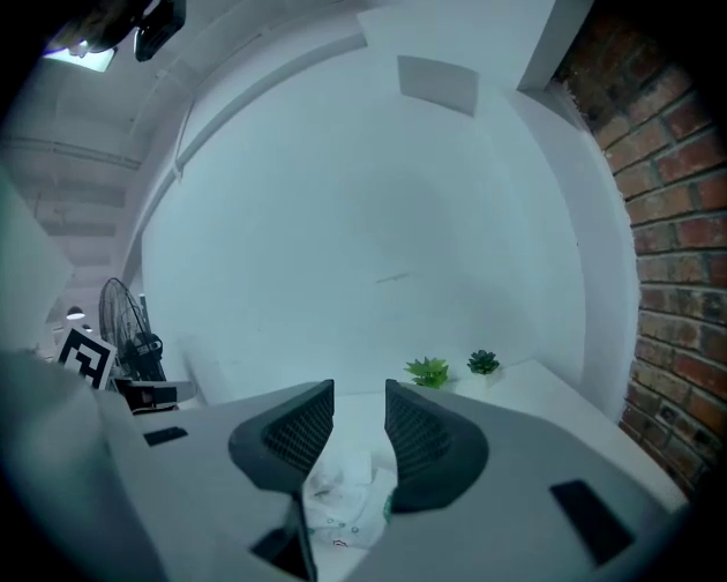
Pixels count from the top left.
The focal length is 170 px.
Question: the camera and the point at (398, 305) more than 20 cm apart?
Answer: yes

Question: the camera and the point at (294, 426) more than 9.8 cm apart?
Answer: no

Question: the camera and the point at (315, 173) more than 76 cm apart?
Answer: no

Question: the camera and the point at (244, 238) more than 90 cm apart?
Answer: no

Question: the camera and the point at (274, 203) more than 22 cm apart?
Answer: yes

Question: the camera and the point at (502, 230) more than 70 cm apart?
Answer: no

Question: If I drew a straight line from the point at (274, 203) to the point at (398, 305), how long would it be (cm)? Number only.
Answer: 48.3

